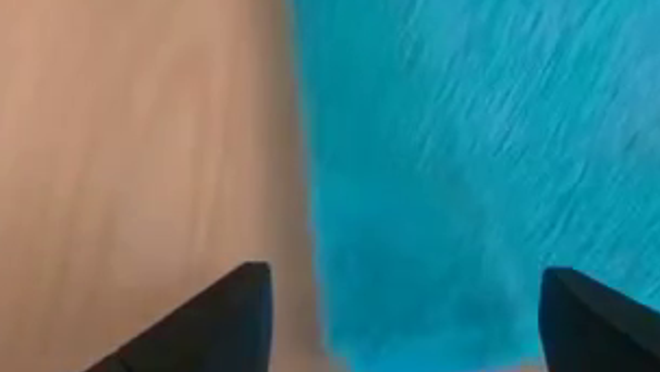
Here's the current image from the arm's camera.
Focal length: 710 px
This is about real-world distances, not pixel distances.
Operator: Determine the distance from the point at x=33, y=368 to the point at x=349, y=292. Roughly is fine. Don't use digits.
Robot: fifty-five millimetres
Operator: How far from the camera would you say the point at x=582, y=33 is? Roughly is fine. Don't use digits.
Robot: one hundred fifty-nine millimetres
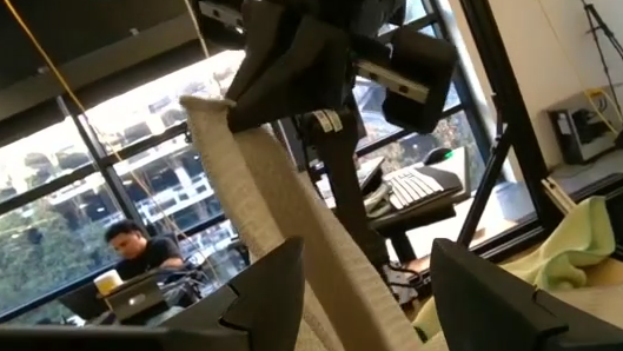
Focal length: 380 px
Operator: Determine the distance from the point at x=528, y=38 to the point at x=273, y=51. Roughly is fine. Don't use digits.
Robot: three thousand six hundred twenty millimetres
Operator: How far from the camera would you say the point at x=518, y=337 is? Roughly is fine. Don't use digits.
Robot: sixty-one millimetres
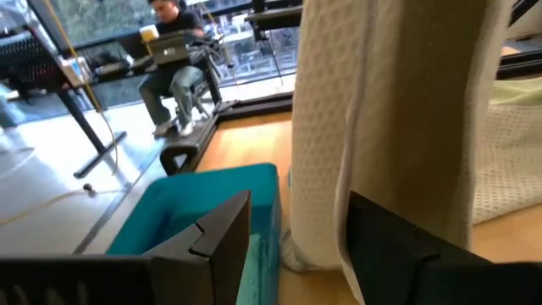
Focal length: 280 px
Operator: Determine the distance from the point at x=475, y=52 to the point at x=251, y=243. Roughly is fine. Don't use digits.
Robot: two hundred ninety-three millimetres
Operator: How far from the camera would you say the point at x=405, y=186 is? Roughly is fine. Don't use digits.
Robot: one hundred eight millimetres
